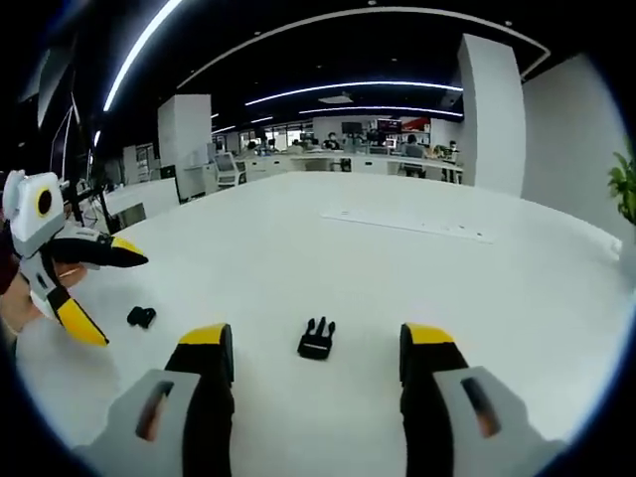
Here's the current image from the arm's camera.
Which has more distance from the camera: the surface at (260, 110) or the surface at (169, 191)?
the surface at (260, 110)
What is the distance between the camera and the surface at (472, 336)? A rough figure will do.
0.1 metres
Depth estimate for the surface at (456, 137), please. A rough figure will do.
4.1 metres
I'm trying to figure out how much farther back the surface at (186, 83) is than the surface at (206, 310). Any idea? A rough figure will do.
2.8 metres
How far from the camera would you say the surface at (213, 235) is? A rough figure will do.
0.3 metres
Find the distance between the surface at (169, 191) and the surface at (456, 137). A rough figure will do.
6.0 metres
